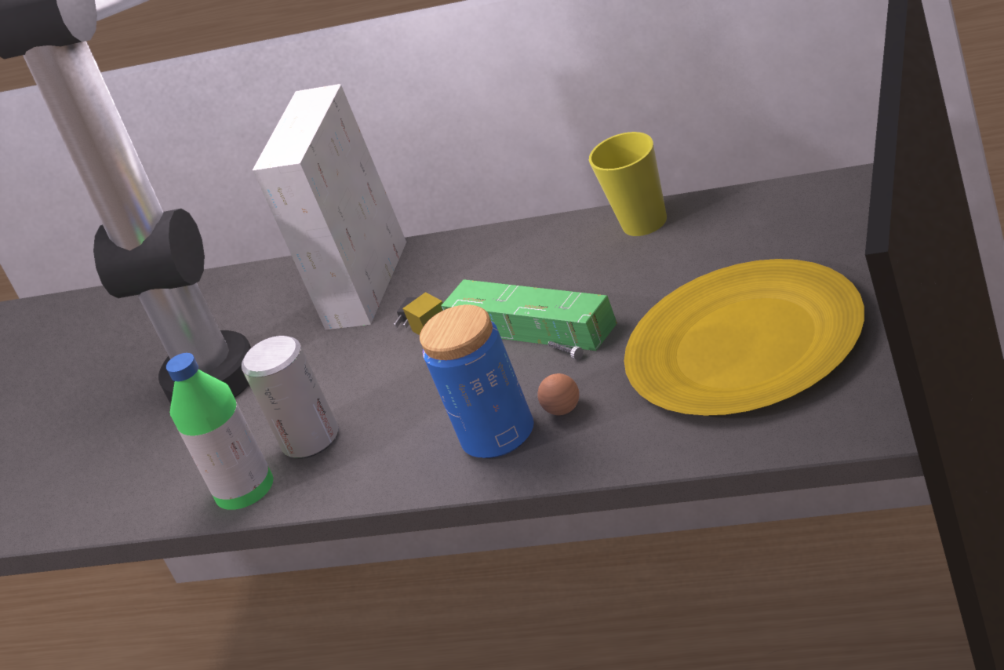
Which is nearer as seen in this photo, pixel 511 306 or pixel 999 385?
pixel 511 306

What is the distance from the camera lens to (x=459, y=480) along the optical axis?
216.4cm

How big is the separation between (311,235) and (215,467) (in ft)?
1.02

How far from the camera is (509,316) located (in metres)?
2.31

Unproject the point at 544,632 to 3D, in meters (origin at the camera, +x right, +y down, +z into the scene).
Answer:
(0.060, 0.421, 3.020)

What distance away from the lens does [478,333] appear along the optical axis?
82.59 inches

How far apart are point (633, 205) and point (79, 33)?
63.4cm

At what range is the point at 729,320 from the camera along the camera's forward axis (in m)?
2.23

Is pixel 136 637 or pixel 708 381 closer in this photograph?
pixel 708 381

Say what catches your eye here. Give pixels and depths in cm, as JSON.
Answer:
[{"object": "bottle", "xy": [217, 435], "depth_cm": 218.9}, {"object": "jar", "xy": [476, 381], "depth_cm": 211.3}]

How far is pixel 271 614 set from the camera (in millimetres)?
3241

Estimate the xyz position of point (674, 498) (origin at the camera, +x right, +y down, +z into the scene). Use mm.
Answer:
(168, 159, 2072)

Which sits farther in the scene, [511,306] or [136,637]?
[136,637]

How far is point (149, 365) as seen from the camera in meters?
2.52

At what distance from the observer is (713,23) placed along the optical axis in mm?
2564

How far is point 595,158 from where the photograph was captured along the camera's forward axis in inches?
94.39

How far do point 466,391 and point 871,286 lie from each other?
1.439 ft

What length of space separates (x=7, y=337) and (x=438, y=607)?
0.80m
